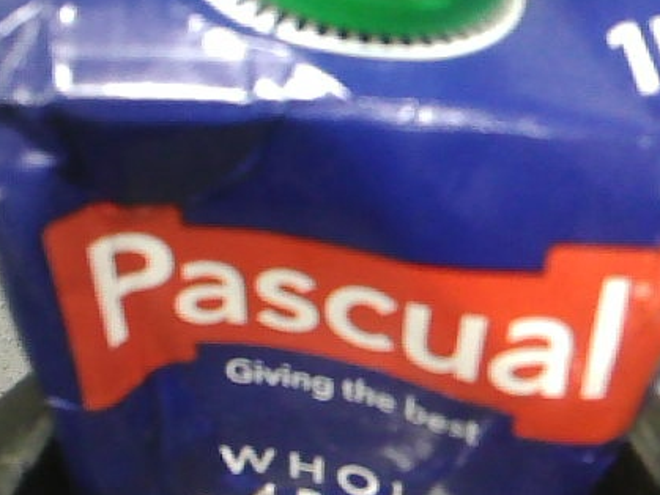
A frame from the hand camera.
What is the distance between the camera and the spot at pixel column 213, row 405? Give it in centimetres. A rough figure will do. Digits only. 8
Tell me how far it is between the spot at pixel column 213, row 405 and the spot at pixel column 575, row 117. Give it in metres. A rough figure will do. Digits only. 0.04
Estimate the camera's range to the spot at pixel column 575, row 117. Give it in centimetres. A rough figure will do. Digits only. 6
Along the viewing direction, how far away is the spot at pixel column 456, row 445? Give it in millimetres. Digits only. 76
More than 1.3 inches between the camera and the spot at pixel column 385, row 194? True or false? true
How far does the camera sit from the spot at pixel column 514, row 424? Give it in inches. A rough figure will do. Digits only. 3
